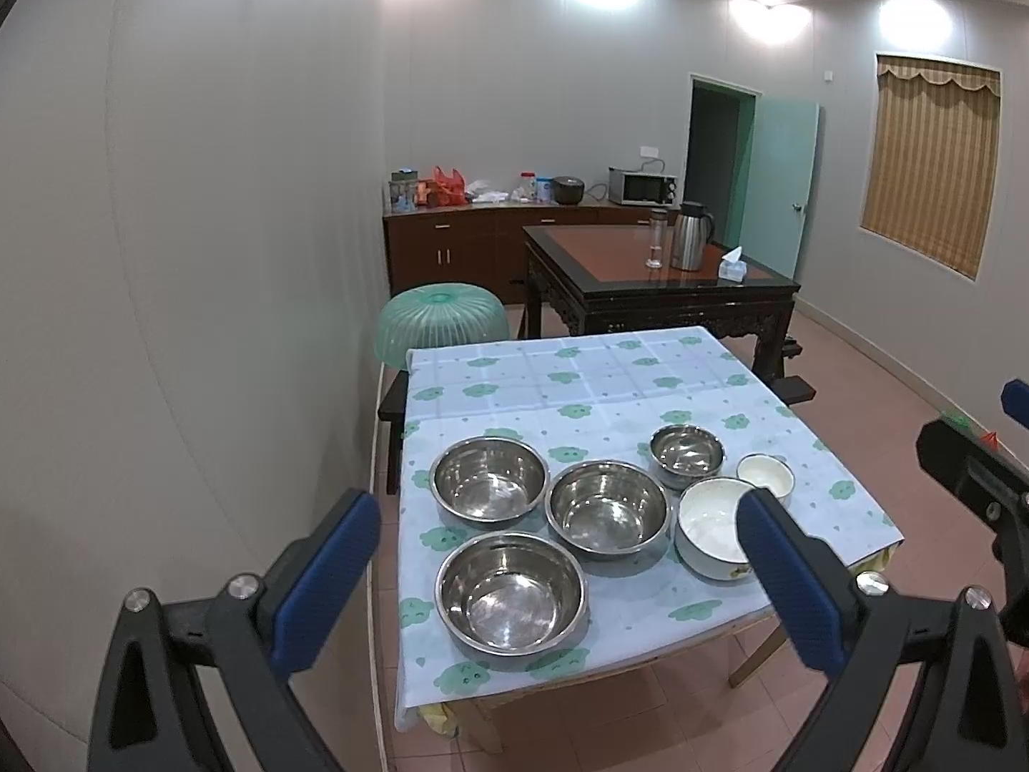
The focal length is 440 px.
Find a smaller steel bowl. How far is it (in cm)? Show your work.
Pixel: (487, 481)
Opposite edges: (430, 481), (548, 481)
Apparent span = 548 − 430 = 118 px
Physical span ≈ 17.7 cm
Depth = focal length × physical span / apparent span = 440 × 17.7 / 118 = 66.0 cm
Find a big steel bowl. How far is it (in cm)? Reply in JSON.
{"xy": [510, 594], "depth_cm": 50.4}
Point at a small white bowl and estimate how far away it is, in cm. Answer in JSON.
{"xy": [769, 471], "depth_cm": 67.5}
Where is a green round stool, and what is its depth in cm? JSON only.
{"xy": [443, 313], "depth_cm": 162.5}
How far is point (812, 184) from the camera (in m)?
3.148
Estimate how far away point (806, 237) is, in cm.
334.4
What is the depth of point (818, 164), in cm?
302.4
